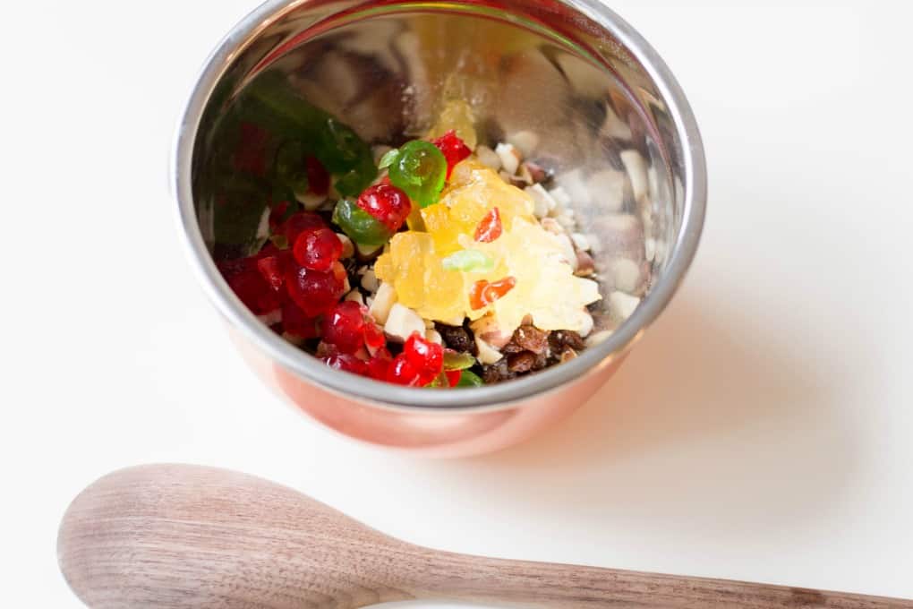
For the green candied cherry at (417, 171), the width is 1.9 centimeters.
